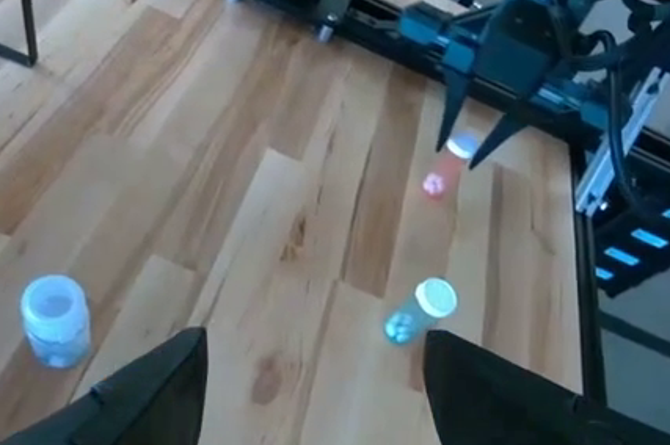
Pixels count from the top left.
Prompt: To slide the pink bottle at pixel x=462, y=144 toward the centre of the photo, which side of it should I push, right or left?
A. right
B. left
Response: A.

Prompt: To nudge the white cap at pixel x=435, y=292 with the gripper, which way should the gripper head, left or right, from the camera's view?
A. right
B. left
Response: A.

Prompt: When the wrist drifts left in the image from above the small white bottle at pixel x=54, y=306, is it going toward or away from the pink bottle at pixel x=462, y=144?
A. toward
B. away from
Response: B.

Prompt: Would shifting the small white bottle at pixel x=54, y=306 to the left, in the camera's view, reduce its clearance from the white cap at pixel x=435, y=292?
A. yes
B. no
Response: B.

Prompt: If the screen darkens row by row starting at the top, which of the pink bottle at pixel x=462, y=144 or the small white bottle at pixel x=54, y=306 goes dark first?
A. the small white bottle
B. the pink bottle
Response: B.

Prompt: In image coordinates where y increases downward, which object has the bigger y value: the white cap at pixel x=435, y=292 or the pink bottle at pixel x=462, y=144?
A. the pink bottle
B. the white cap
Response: B.

